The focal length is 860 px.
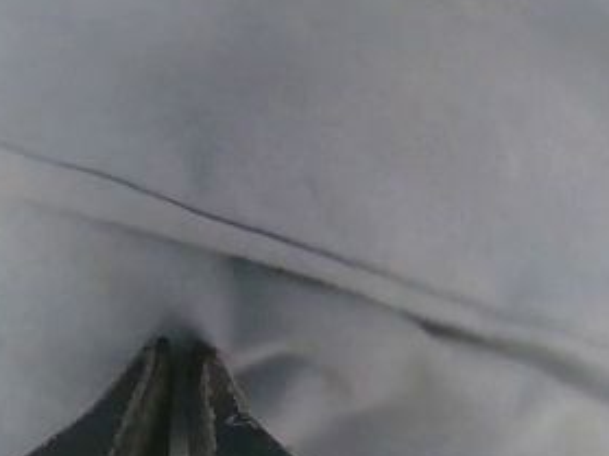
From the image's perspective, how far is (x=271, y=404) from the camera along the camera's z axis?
0.16 m

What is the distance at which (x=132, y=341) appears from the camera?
0.15 meters

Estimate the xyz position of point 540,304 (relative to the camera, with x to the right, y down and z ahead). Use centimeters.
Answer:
(4.3, 1.4, 16.2)

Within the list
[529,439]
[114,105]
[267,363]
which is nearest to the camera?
[114,105]

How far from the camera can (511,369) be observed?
168 millimetres

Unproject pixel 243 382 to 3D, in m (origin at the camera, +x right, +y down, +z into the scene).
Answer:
(-0.011, 0.028, 0.155)

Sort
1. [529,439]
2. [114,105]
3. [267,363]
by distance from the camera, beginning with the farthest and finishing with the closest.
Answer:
[529,439]
[267,363]
[114,105]

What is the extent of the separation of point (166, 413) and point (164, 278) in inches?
1.60

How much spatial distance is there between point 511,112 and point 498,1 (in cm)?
1.9

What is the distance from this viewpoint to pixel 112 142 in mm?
134

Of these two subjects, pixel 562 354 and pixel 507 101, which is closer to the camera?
pixel 507 101

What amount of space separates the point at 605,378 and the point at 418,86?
7.5cm

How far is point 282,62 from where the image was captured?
0.14 m

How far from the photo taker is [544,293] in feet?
0.53

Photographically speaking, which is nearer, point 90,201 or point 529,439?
point 90,201

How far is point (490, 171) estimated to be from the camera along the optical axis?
0.15 meters

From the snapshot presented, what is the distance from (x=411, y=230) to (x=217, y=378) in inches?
1.77

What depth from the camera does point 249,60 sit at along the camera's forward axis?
135mm

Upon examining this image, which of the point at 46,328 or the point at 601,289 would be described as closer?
the point at 46,328

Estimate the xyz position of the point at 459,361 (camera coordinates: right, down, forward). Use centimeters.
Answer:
(2.9, 2.5, 16.4)

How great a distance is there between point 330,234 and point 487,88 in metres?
0.04

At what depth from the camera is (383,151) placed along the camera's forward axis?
0.14 meters

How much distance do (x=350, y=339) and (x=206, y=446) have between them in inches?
2.48
